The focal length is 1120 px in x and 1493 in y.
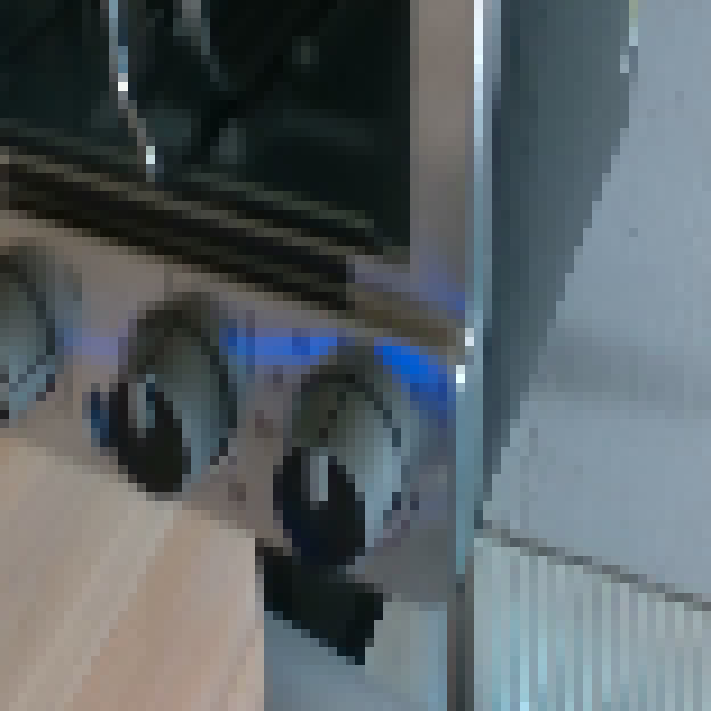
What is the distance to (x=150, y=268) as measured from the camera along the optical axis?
1.096 ft

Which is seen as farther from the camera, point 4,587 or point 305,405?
point 4,587

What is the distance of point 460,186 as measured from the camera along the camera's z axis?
291 mm

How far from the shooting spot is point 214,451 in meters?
0.338

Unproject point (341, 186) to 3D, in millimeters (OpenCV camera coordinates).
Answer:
(-4, -37, 330)

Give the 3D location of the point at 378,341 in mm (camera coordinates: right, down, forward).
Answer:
(6, -3, 309)

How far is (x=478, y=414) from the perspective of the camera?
1.050ft

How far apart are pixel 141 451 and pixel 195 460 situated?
0.059 ft

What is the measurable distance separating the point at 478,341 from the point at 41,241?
0.457 ft

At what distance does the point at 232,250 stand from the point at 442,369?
0.070 metres

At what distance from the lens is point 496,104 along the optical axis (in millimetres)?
296

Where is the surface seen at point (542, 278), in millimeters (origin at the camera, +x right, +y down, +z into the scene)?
(61, -19, 373)

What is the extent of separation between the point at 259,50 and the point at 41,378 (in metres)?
0.108

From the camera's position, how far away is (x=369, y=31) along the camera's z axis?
38.5 cm

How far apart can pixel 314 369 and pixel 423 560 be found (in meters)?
0.052

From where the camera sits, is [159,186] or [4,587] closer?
[159,186]

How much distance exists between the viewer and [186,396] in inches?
12.83

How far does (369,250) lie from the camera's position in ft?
1.024

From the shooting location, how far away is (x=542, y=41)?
1.094ft

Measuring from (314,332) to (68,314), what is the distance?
8.8 centimetres
